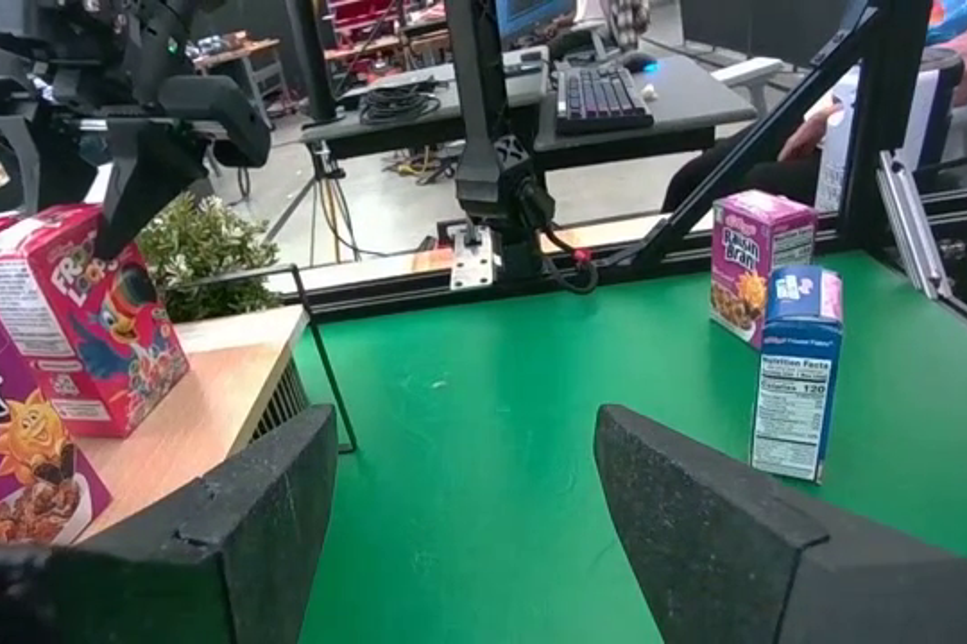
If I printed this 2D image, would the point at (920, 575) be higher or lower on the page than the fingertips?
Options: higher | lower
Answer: lower
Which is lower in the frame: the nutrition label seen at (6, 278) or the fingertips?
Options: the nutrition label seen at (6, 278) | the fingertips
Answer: the fingertips
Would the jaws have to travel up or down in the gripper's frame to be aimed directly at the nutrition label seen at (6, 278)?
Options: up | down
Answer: down
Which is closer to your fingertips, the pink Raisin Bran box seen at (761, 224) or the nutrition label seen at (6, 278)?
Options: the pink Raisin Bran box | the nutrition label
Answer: the nutrition label
